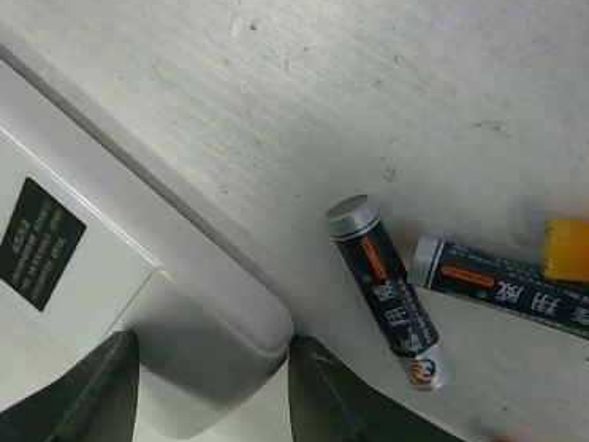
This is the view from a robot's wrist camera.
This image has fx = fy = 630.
How distant is pixel (415, 354) from pixel (48, 401)?
(A) 3.3 cm
(B) 1.5 cm
(C) 7.1 cm
(D) 15.1 cm

(C)

How far apart are pixel (239, 94) and pixel (379, 146) in real space, point to point?
(A) 1.4 cm
(B) 2.9 cm

(B)

Distance, pixel (550, 137) to pixel (328, 190)?
(A) 2.9 cm
(B) 4.0 cm

(B)

Could you estimate how far pixel (328, 190) is from the camera?
(A) 23.4 cm
(B) 3.7 cm
(C) 6.8 cm
(D) 12.6 cm

(D)

